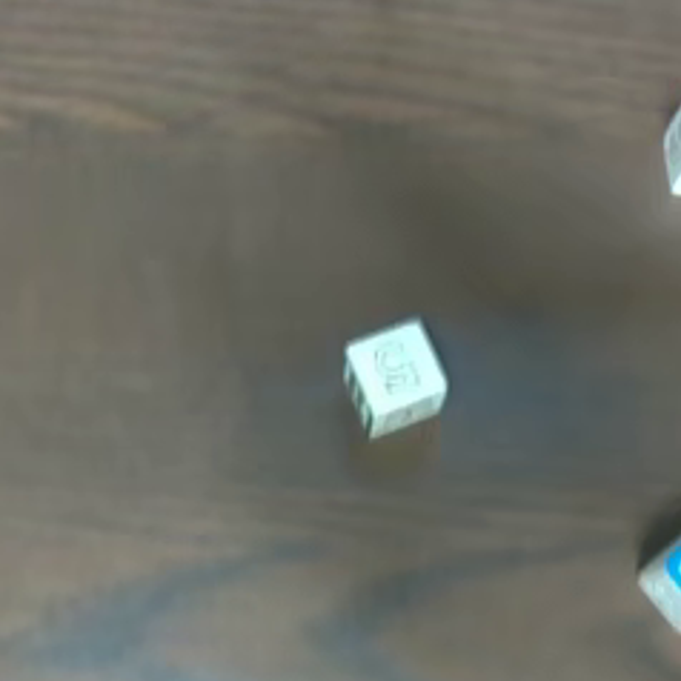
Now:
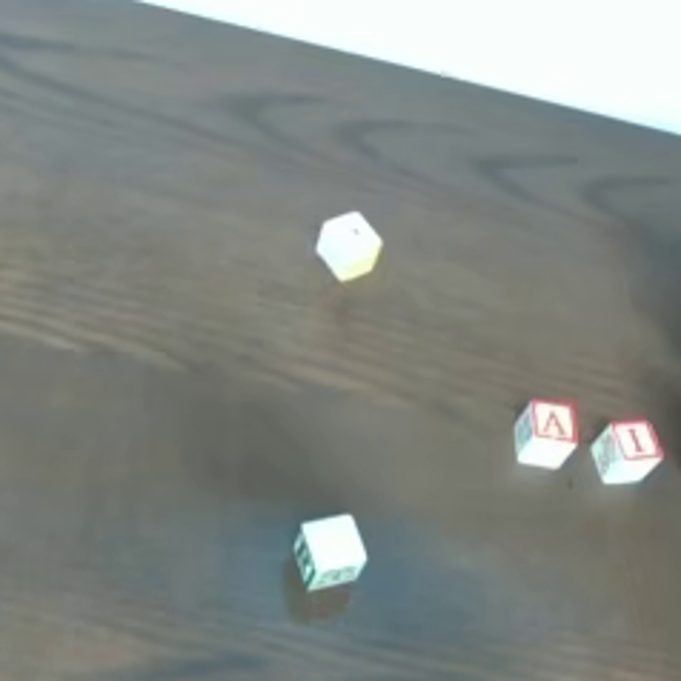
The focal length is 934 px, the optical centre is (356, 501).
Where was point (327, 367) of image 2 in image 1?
[371, 91]
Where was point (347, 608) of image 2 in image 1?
[430, 456]
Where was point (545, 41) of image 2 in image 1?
out of view
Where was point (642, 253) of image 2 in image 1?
out of view
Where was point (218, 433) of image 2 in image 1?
[221, 220]
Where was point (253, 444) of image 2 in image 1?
[272, 230]
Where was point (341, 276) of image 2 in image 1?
out of view
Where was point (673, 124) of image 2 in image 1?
out of view
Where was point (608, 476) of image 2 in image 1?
out of view
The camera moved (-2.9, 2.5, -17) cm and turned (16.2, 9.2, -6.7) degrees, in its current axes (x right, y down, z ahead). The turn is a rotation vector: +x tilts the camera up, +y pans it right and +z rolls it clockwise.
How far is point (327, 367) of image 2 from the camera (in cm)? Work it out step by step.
In image 1: (371, 91)
Lens distortion: small
Without the rotation = (371, 91) rotated by (-16.2, -9.2, 6.7) degrees = (254, 372)
Disparity in x = 254 − 327 = -73 px
Pixels from centre = 254 − 356 = -102 px
Depth = (focal length × move right − pixels from centre × move ahead) ÷ disparity = (934 × (-2.9) − (-102) × (-17)) ÷ (-73) = (-2708.6 − 1734) ÷ (-73) = -4442.6 ÷ (-73) = 60.9 cm
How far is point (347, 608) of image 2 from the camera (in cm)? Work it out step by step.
In image 1: (430, 456)
Lens distortion: small
Without the rotation = (430, 456) rotated by (-16.2, -9.2, 6.7) degrees = (268, 725)
Disparity in y = 725 − 608 = 117 px
Pixels from centre = 725 − 501 = 224 px
Depth = (focal length × move down − pixels from centre × move ahead) ÷ disparity = (934 × 2.5 − 224 × (-17)) ÷ 117 = (2335 − (-3808)) ÷ 117 = 6143 ÷ 117 = 52.5 cm
